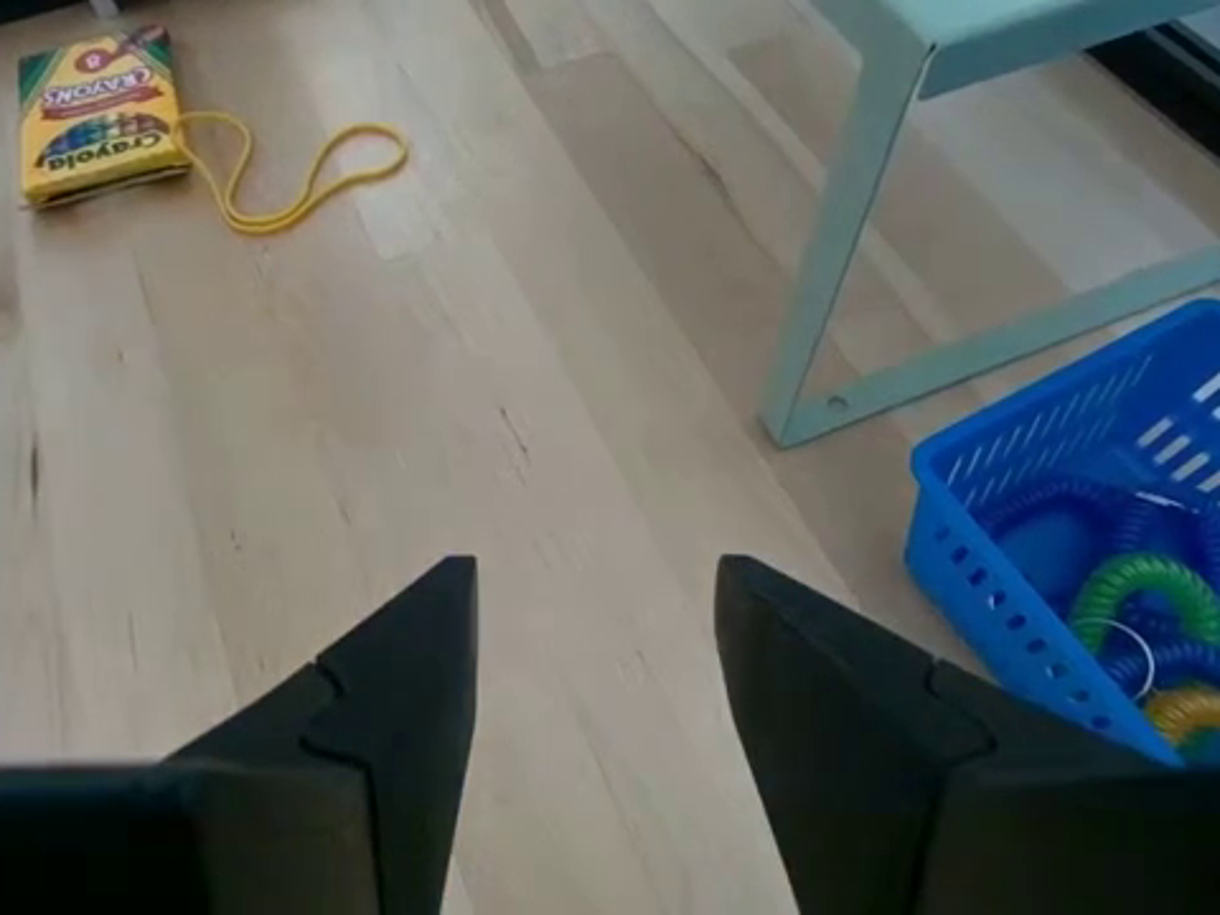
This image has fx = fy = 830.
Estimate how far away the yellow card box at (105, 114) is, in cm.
37.3
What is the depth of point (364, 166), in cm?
36.4
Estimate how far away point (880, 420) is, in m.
0.288
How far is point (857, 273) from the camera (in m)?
0.320
